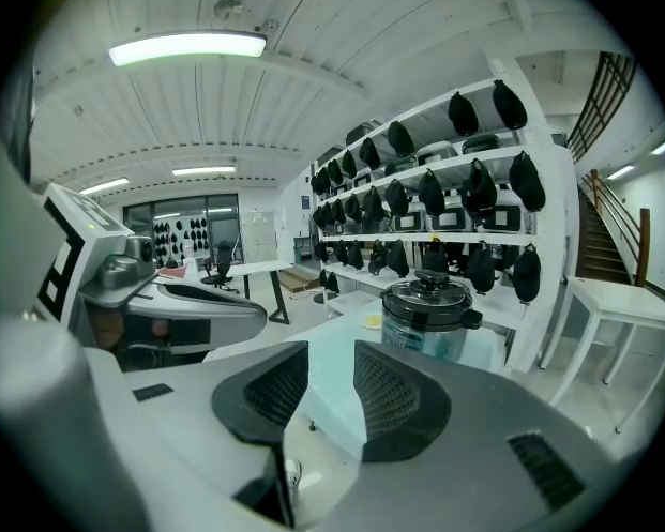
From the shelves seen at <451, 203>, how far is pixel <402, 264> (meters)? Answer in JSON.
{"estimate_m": 0.53}
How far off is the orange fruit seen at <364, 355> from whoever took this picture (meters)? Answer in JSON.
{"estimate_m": null}
